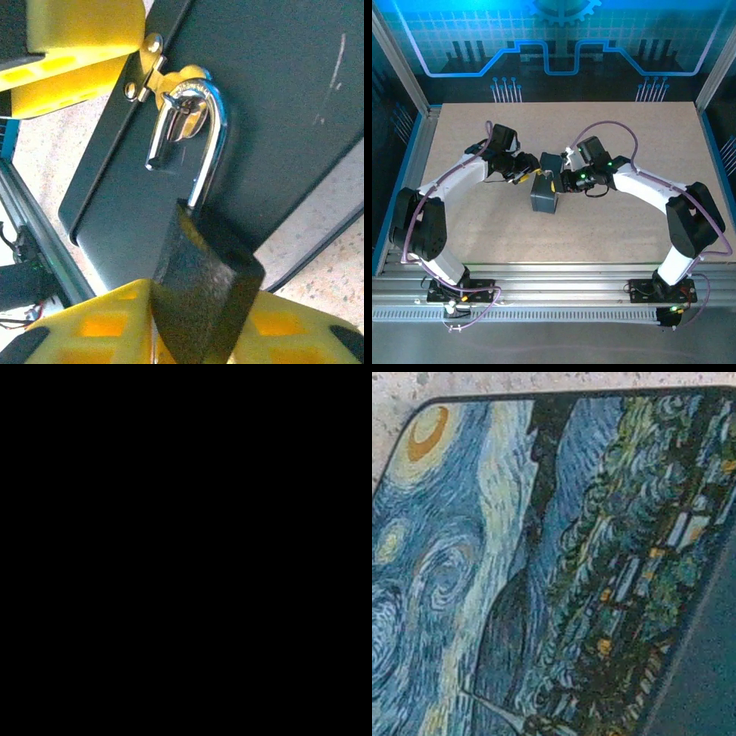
ok so the point at column 704, row 699 and the point at column 423, row 688, which one is further away from the camera in this shot The point at column 423, row 688.
Identify whichever of the point at column 413, row 507 and the point at column 403, row 692 lies farther from the camera. The point at column 413, row 507.
distance camera the point at column 682, row 397 Around 0.111 meters.
So how far away from us is the point at column 385, row 667 in this picture? Around 0.139 meters.
